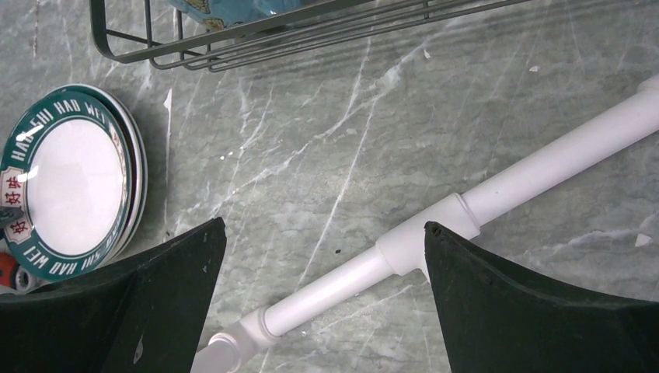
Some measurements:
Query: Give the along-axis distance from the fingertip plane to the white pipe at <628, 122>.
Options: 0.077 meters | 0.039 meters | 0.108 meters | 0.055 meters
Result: 0.077 meters
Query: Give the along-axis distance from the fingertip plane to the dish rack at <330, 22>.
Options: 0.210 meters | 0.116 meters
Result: 0.210 meters
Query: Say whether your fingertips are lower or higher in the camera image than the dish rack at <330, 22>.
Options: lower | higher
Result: lower
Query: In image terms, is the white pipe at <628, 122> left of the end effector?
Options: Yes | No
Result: No
